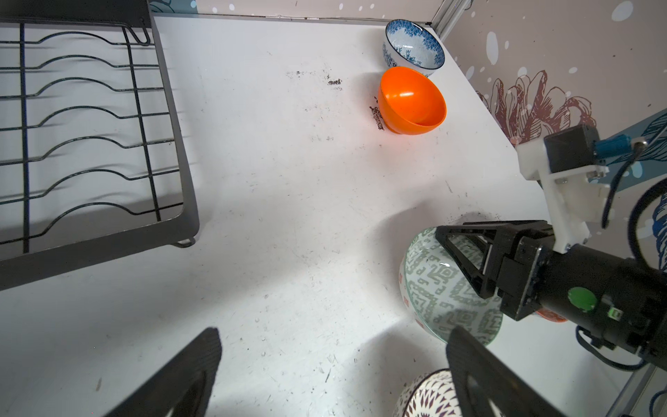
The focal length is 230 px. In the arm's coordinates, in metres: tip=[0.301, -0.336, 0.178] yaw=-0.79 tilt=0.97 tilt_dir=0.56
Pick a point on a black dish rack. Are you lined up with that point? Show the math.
Black dish rack: at (165, 223)
Spot straight below the gripper: (282, 332)
Gap right in the picture ≈ -0.104 m
Gap up in the picture ≈ 0.071 m
Picture right, in the arm's axes = (cos(yaw), sin(yaw)) = (cos(-0.79), sin(-0.79)) = (0.704, -0.710)
Picture up, in the arm's axes = (-sin(yaw), cos(yaw)) = (0.710, 0.704)
Move = gap right × picture right + gap up × picture up = -0.104 × (0.704, -0.710) + 0.071 × (0.710, 0.704) = (-0.023, 0.124) m
New position = tip + move = (0.301, -0.336) + (-0.023, 0.124) = (0.278, -0.212) m
Distance to move = √((-0.023)² + 0.124²) = 0.126 m
Lined up (within 0.02 m)? 0.126 ≥ 0.02, so no
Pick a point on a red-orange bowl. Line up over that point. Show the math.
Red-orange bowl: at (411, 101)
Spot straight below the gripper: (282, 332)
Gap right in the picture ≈ 0.176 m
Gap up in the picture ≈ 0.318 m
Picture right, in the arm's axes = (cos(yaw), sin(yaw)) = (cos(-0.79), sin(-0.79)) = (0.704, -0.710)
Picture up, in the arm's axes = (-sin(yaw), cos(yaw)) = (0.710, 0.704)
Move = gap right × picture right + gap up × picture up = 0.176 × (0.704, -0.710) + 0.318 × (0.710, 0.704) = (0.350, 0.099) m
New position = tip + move = (0.301, -0.336) + (0.350, 0.099) = (0.651, -0.237) m
Distance to move = √(0.350² + 0.099²) = 0.364 m
Lined up to begin with (within 0.02 m)? 0.364 ≥ 0.02, so no
